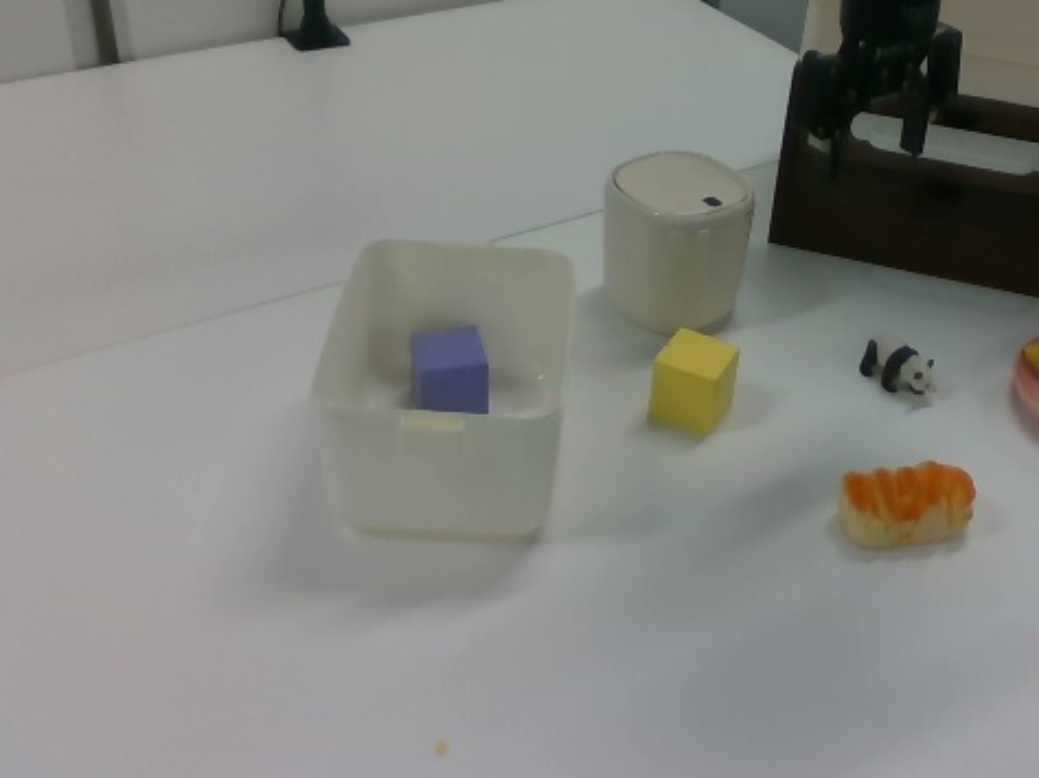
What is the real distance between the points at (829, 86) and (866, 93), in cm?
3.6
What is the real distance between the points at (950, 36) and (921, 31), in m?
0.068
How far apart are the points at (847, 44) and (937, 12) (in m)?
0.070
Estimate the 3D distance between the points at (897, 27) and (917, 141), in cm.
13.6
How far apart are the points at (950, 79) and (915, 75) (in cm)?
4.7
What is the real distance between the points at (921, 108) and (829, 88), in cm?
11.5
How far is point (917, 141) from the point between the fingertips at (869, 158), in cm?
4.5
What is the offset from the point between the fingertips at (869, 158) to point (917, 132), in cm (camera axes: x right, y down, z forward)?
4.1, -2.2, 0.9
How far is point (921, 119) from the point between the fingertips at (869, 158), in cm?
5.3
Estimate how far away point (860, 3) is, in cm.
98.4
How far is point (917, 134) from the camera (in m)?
1.091
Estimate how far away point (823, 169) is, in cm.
104.7
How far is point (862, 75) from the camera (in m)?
1.014
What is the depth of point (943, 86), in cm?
107.6
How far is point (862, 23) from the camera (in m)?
0.989
